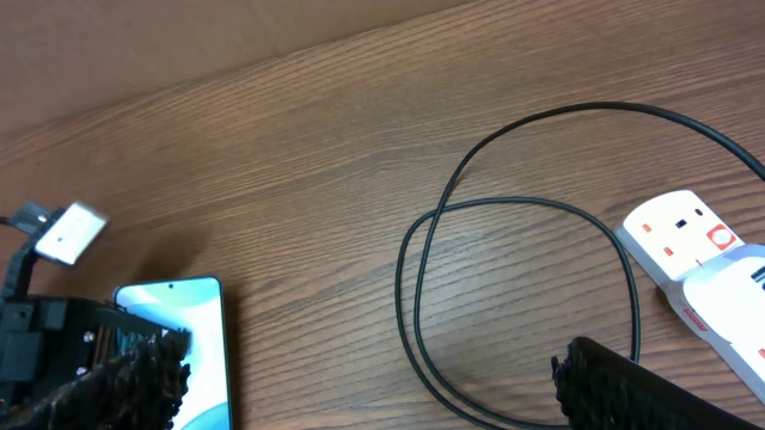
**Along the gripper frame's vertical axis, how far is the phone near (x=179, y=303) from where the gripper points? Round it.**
Down by 12 cm

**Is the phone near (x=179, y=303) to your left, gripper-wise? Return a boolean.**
True

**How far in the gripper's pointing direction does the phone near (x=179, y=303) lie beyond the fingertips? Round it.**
18 cm

